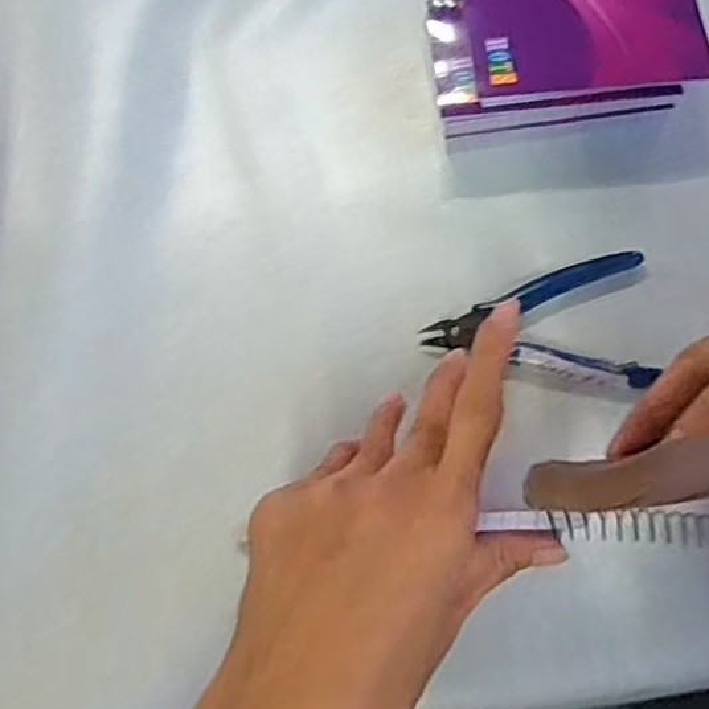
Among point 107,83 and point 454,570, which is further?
point 107,83

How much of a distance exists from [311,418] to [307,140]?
0.509ft

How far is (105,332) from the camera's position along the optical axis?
0.430 metres

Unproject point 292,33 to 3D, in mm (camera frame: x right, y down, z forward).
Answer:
(-38, -198, 483)

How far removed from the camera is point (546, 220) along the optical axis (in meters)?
0.430

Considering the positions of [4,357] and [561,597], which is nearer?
[561,597]

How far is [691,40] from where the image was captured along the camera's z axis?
0.405m

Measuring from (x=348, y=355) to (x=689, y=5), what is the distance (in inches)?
10.43

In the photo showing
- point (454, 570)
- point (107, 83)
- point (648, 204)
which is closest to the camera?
point (454, 570)

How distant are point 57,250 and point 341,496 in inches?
9.60

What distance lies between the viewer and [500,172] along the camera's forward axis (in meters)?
0.440

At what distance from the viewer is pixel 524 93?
0.411 meters

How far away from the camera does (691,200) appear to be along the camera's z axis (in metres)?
0.427

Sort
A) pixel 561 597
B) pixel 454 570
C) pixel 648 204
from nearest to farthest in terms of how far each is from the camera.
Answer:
pixel 454 570 < pixel 561 597 < pixel 648 204

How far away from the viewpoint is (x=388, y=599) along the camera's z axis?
27.8 cm

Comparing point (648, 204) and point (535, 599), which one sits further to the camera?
point (648, 204)

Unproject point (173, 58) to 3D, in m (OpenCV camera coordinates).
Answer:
(-0.110, -0.180, 0.484)

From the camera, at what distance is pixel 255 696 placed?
0.913 feet

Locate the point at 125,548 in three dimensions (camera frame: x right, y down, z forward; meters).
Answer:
(-0.099, 0.080, 0.401)

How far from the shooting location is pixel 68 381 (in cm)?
42.3

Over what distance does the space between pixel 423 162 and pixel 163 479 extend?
0.682ft

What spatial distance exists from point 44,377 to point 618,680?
29.6 centimetres

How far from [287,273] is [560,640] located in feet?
0.695
